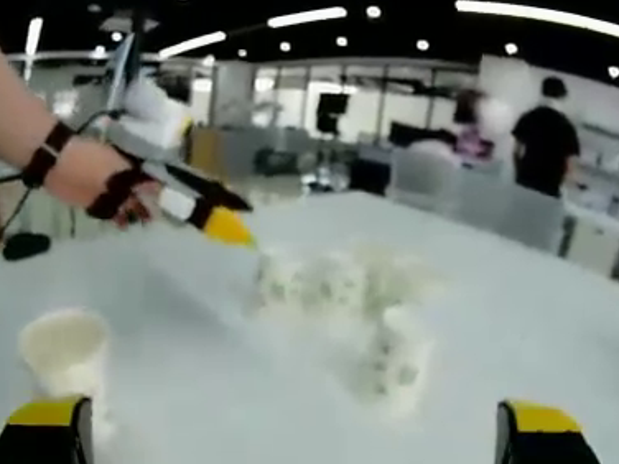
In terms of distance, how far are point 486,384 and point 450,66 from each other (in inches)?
233.03

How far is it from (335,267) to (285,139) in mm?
5798

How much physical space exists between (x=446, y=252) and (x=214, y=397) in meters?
0.632

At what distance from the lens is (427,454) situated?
0.238 metres

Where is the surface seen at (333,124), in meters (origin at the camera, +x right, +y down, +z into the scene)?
(0.357, -1.571, 4.928)

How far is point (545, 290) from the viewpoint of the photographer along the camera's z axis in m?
0.609

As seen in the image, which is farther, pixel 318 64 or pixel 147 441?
pixel 318 64

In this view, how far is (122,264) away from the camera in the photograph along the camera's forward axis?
50.0 centimetres

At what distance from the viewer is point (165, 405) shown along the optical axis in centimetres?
25.8

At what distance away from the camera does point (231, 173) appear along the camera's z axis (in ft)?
18.061

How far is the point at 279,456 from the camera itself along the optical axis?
0.749ft

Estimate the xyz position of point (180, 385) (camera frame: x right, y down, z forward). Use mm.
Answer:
(-119, 142, 285)

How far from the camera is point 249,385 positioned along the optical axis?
0.990 feet

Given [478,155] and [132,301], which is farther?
[478,155]

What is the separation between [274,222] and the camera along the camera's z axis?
0.805 metres

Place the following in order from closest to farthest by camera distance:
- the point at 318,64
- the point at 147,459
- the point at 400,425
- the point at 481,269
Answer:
the point at 147,459 < the point at 400,425 < the point at 481,269 < the point at 318,64

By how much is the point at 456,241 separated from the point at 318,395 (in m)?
0.681

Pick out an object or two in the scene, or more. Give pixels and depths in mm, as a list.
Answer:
- lone cup (66, 352): 206 mm
